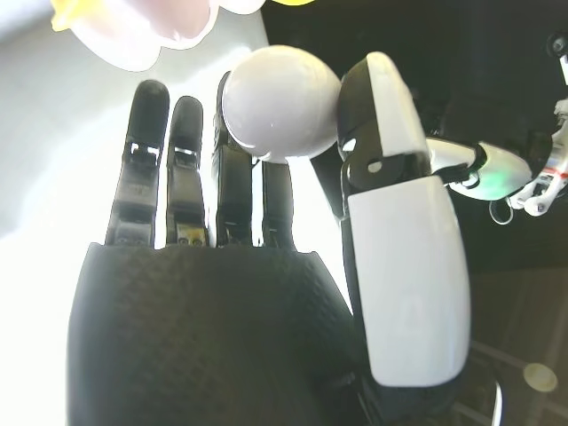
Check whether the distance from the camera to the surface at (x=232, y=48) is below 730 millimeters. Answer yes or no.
Yes.
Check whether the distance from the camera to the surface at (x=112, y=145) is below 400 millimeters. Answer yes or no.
Yes.
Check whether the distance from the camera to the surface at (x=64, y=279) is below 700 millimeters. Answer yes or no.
Yes.
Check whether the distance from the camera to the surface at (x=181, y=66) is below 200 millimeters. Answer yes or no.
No.
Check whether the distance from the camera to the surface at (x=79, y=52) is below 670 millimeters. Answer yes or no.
Yes.
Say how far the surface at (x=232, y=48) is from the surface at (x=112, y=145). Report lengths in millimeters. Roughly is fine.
191
